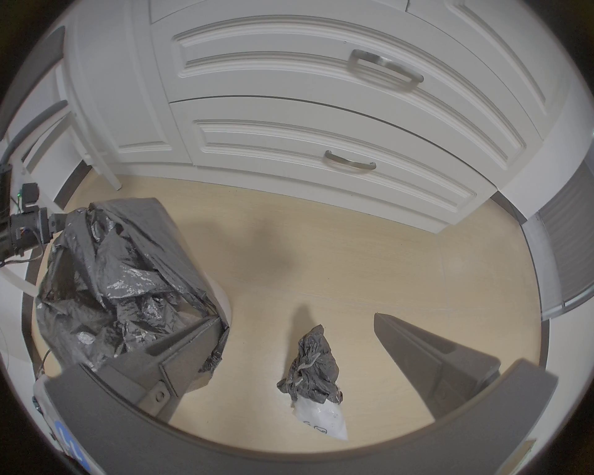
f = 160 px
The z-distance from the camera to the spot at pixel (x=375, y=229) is 0.431 m.
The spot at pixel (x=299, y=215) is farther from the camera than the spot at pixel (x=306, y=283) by 0.080 m.
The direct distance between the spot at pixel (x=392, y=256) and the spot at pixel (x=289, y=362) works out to 0.361 m.
